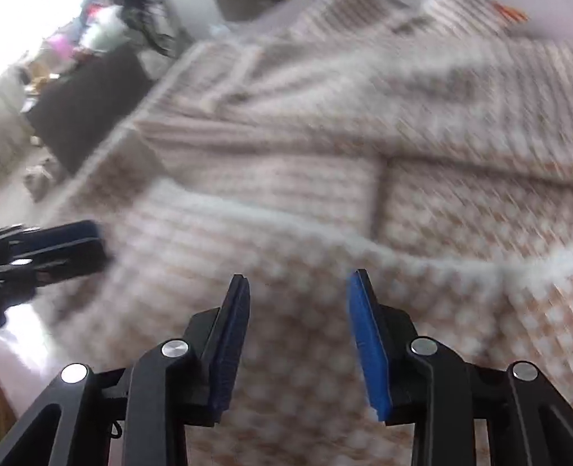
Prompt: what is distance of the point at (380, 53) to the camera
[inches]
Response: Approx. 9.7 in.

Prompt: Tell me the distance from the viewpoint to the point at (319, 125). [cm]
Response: Approx. 21.9 cm.

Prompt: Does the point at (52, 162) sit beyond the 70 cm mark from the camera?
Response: Yes.

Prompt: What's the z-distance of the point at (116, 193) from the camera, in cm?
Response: Approx. 26.8 cm.

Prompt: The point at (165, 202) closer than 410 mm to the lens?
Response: Yes.

